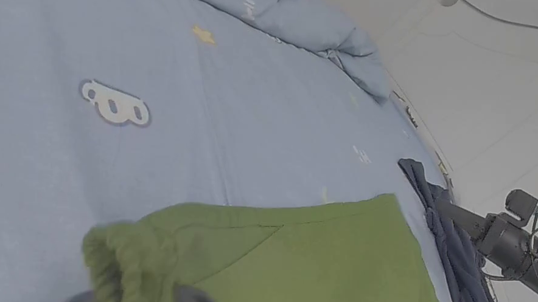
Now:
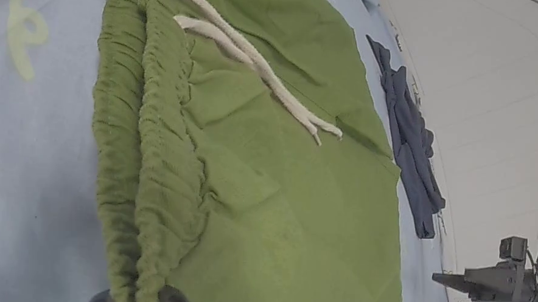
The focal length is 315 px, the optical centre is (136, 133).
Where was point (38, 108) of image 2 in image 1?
out of view
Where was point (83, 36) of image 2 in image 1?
out of view
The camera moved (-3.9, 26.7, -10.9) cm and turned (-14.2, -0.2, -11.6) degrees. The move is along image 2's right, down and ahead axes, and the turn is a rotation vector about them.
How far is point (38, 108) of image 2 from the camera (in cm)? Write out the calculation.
Same point in image 1: out of view, so can't triangulate
Estimated depth: about 13.6 cm
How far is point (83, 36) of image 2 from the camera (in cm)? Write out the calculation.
Same point in image 1: out of view, so can't triangulate
Estimated depth: about 16.1 cm
